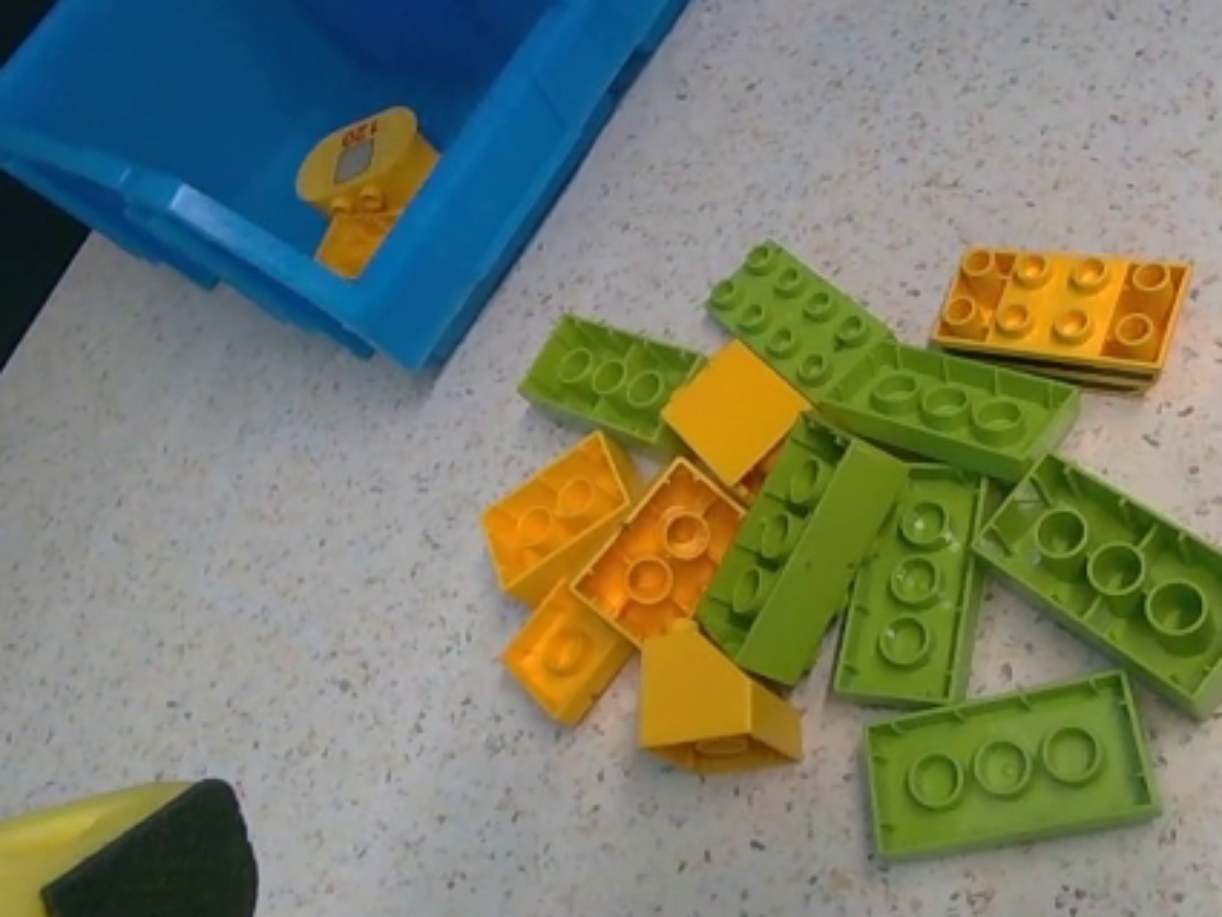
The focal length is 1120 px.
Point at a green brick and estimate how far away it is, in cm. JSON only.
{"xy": [1030, 766], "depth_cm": 25.2}
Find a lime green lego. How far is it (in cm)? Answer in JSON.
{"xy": [774, 596], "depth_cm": 27.6}
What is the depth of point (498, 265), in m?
0.42
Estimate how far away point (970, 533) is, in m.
0.29
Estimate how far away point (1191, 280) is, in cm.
30.4
